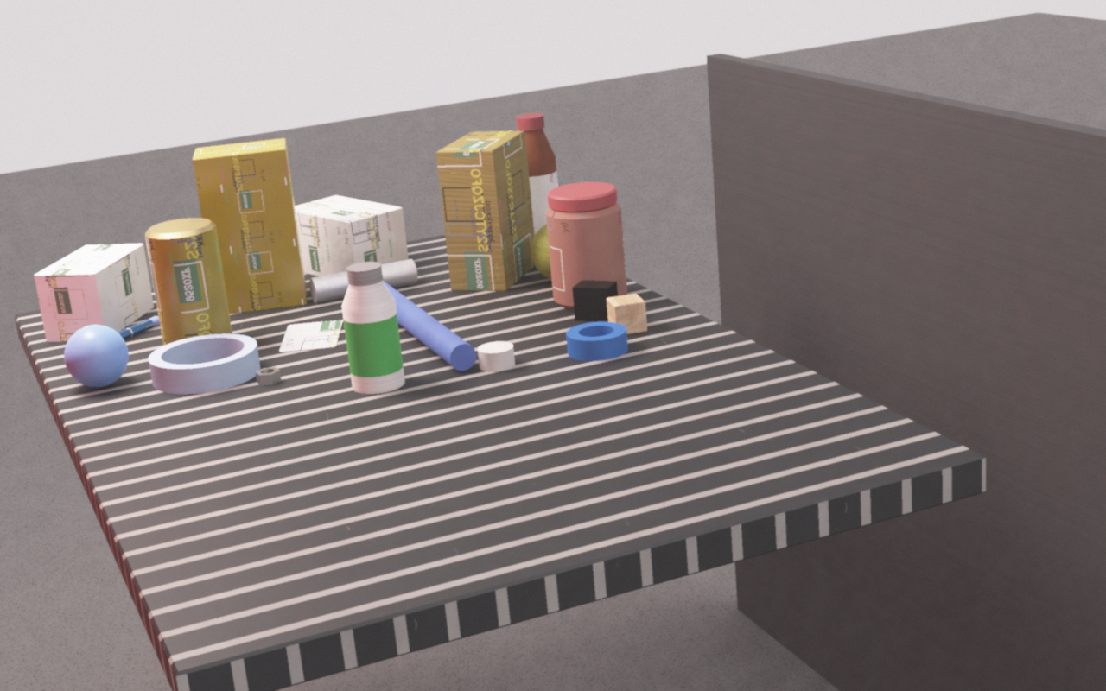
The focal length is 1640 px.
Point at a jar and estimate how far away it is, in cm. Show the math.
Pixel: (584, 238)
Edge pixels: (549, 248), (623, 242)
Span in pixels = √((623 − 549)² + (248 − 242)²) = 74 px
Real span ≈ 7.2 cm
Depth = focal length × real span / span in pixels = 1640 × 7.2 / 74 = 159.6 cm
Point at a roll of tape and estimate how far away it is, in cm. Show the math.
Pixel: (597, 341)
Edge pixels: (567, 341), (626, 341)
Span in pixels = 626 − 567 = 59 px
Real span ≈ 5.3 cm
Depth = focal length × real span / span in pixels = 1640 × 5.3 / 59 = 147.3 cm
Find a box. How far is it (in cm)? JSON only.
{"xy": [349, 234], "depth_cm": 174.0}
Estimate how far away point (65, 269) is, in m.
1.641
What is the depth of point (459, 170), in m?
1.661
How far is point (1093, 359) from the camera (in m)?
1.474
